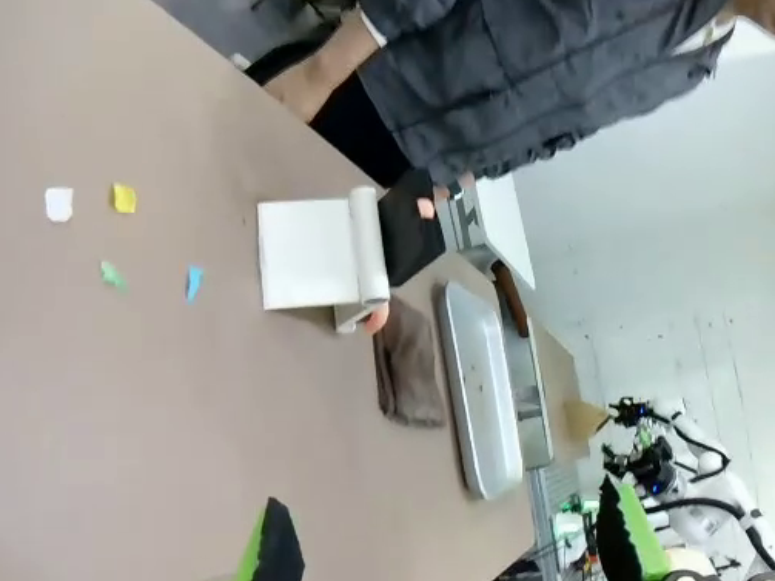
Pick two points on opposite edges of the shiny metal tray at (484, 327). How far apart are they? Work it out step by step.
Actual size ≈ 37.4 cm
Edges: (464, 288), (497, 495)
Size in the image = √((497 - 464)² + (495 - 288)²) = 210 px
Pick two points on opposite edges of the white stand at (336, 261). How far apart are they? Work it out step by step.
Actual size ≈ 11.0 cm
Edges: (260, 273), (382, 255)
Size in the image = √((382 - 260)² + (273 - 255)²) = 123 px
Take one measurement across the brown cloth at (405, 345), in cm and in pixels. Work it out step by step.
Actual size ≈ 16.8 cm
Edges: (400, 301), (414, 425)
Size in the image = √((414 - 400)² + (425 - 301)²) = 125 px
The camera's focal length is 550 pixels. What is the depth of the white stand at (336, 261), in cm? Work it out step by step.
Depth = focal length · actual size / size in the image = 550 · 11.0 / 123 = 49.2 cm
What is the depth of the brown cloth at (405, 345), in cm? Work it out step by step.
Depth = focal length · actual size / size in the image = 550 · 16.8 / 125 = 73.9 cm
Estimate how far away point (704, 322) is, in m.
3.999
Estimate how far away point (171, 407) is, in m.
0.344
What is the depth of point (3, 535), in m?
0.208
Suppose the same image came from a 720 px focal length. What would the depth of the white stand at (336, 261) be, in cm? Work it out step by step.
Depth = focal length · actual size / size in the image = 720 · 11.0 / 123 = 64.4 cm
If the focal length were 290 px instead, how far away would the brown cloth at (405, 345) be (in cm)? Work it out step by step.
Depth = focal length · actual size / size in the image = 290 · 16.8 / 125 = 39.0 cm
